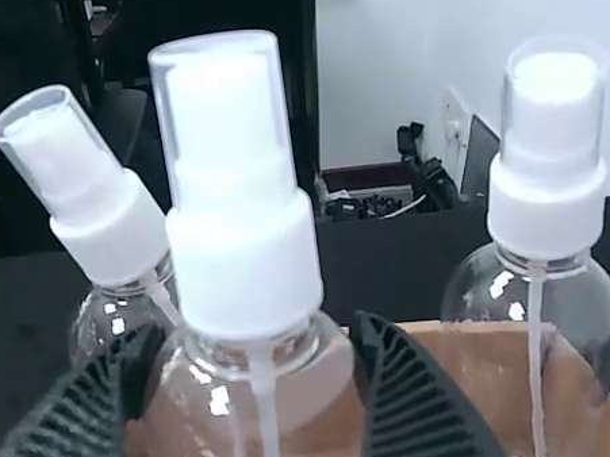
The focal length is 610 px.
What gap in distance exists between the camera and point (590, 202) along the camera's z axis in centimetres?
12.9

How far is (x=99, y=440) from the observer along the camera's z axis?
9.1 centimetres

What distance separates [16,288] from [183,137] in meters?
0.231

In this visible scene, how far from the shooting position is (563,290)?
0.143 metres

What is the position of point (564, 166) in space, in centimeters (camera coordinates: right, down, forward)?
(5.1, -1.2, 12.5)

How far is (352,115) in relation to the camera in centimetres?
130.2

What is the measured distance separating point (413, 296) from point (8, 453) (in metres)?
0.228

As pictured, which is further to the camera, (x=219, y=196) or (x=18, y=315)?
(x=18, y=315)

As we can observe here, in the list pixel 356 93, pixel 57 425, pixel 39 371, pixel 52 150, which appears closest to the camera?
pixel 57 425

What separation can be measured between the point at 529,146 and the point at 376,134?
121.8 cm

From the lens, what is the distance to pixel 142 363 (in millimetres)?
111

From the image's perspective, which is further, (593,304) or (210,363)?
(593,304)

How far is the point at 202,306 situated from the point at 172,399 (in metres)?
0.022

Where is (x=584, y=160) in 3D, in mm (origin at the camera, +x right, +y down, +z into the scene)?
(55, -13, 125)

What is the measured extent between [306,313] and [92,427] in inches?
1.55

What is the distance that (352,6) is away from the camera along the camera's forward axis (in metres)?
1.175

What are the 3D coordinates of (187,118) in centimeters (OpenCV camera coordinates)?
(-1.7, -1.6, 9.0)

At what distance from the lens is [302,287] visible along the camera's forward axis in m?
0.104

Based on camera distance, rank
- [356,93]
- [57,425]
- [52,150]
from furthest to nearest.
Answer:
[356,93] → [52,150] → [57,425]

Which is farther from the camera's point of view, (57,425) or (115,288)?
(115,288)

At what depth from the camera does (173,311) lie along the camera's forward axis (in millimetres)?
153

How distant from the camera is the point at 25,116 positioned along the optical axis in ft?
0.424

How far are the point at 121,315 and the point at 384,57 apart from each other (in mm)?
1152
